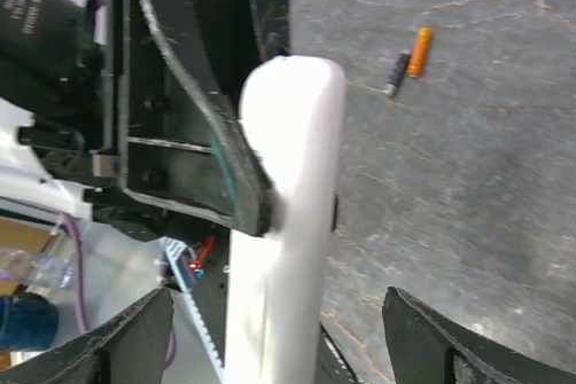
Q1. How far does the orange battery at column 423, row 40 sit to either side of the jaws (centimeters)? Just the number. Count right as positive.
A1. +12.7

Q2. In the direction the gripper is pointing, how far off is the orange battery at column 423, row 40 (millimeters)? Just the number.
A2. 294

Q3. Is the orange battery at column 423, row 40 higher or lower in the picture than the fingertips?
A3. higher

